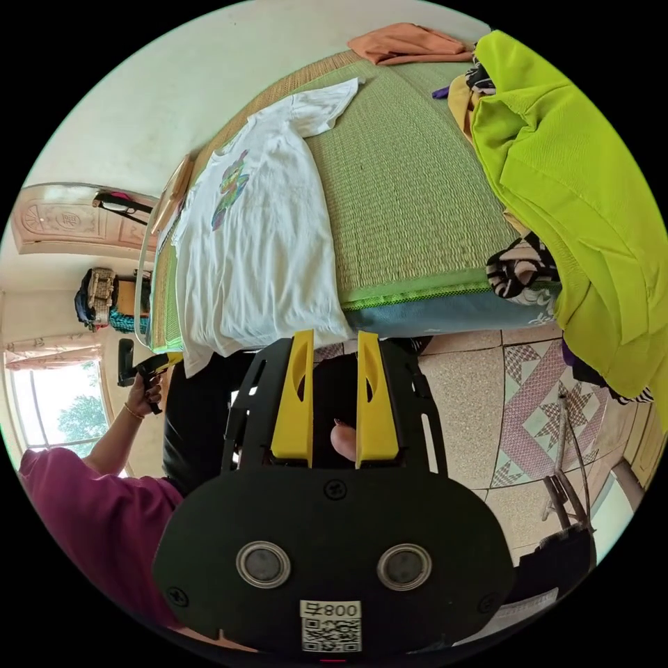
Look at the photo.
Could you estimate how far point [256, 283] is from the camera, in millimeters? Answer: Close to 270 mm.
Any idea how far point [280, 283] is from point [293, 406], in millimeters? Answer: 207 mm or so.
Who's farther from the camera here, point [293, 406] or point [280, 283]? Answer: Point [280, 283] is the farther one.
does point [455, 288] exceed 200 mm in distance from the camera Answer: No.
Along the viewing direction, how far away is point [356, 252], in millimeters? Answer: 199 mm or so.
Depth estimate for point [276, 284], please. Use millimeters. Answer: The depth is 248 mm.
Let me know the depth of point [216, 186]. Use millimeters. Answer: Somewhere near 389 mm.
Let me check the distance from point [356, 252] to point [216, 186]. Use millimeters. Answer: About 530 mm apart.
